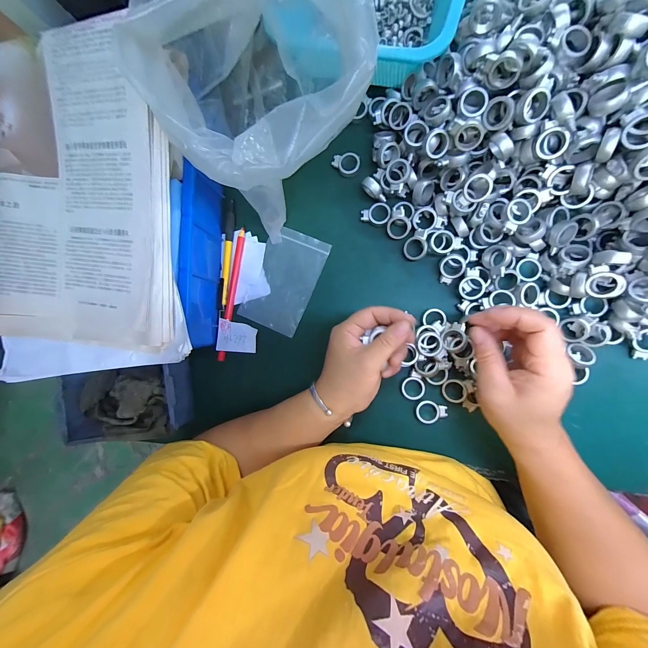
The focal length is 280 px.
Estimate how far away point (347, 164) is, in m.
0.334
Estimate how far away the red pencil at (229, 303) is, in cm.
35.6
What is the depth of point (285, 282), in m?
0.346
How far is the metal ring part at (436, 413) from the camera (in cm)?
31.4
